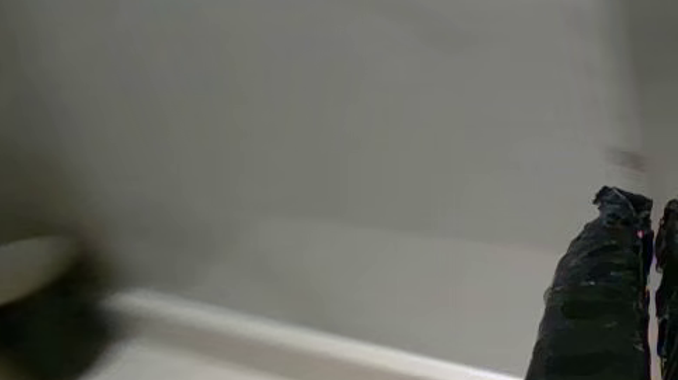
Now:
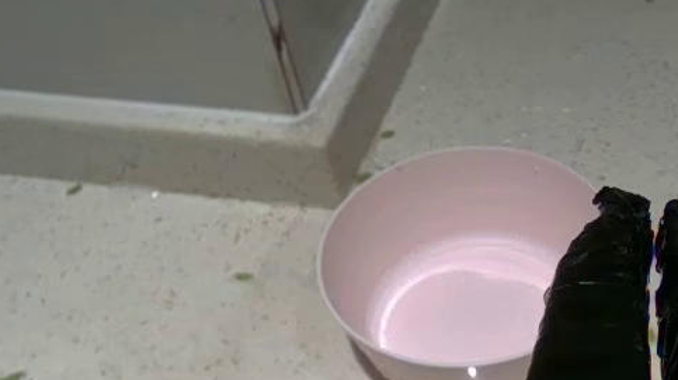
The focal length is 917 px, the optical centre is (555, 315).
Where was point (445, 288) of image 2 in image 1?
out of view
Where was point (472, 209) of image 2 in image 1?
out of view
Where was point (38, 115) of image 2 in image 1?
out of view
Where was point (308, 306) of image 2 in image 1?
out of view
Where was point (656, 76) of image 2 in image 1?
out of view
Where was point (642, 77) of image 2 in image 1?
out of view
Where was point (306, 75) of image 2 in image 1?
hidden
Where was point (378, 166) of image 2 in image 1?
out of view
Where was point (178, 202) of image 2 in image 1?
out of view
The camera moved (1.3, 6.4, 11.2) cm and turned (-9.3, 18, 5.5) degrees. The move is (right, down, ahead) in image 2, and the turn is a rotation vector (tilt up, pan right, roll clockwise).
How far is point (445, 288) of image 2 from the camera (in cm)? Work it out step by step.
In image 1: out of view, so can't triangulate
Depth ≈ 41.4 cm
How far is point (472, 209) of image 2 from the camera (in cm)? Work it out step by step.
In image 1: out of view, so can't triangulate
Depth ≈ 41.9 cm
